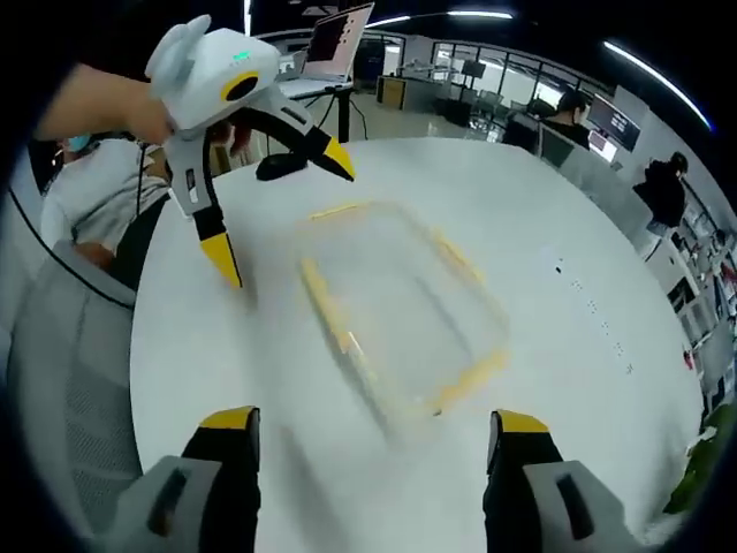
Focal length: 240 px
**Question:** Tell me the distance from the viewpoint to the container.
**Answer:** 239 mm

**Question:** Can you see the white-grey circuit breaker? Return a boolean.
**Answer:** False

